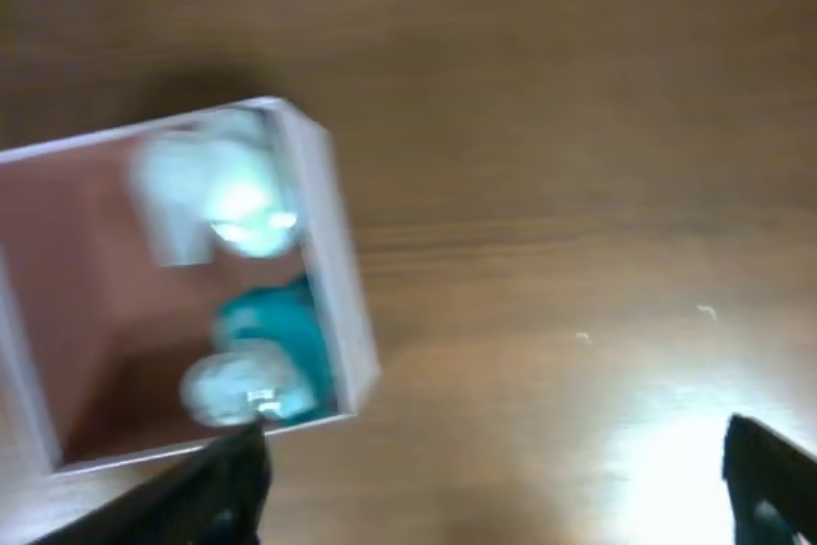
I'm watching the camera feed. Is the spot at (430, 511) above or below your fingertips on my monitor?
In the 2D image, the spot at (430, 511) is below the fingertips.
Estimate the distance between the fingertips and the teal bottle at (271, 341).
Distance is 7.6 inches.
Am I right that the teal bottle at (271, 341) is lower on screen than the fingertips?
No.
